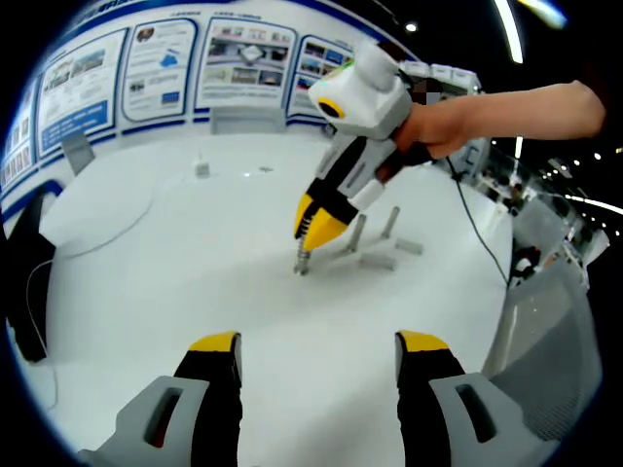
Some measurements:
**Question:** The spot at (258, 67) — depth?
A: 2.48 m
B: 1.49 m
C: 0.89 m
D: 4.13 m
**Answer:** B: 1.49 m

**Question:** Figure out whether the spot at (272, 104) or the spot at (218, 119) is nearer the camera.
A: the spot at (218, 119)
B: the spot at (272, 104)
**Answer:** A: the spot at (218, 119)

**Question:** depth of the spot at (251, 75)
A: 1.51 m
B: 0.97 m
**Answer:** A: 1.51 m

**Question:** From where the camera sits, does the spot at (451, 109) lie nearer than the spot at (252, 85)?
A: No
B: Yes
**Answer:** B: Yes

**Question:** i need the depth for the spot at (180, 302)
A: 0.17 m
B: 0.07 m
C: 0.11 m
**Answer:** A: 0.17 m

